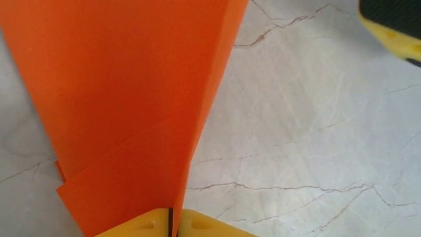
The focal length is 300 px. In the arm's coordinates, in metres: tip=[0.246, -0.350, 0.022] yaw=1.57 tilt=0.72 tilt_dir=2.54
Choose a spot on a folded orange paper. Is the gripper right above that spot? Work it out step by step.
Folded orange paper: at (136, 57)
Going straight down, the gripper lands at: (170, 224)
Error right in the picture ~ -0.012 m
Error up in the picture ~ 0.051 m
Picture right, in the arm's axes = (cos(yaw), sin(yaw)) = (cos(1.57), sin(1.57)) = (0.001, 1.000)
Picture up, in the arm's axes = (-sin(yaw), cos(yaw)) = (-1.000, 0.001)
Move = error right * picture right + error up * picture up = -0.012 * (0.001, 1.000) + 0.051 * (-1.000, 0.001) = (-0.051, -0.012) m
New position = tip + move = (0.246, -0.350) + (-0.051, -0.012) = (0.195, -0.362) m
Distance to move = sqrt((-0.051)**2 + (-0.012)**2) = 0.052 m
Lined up (within 0.02 m)? 0.052 >= 0.02, so no
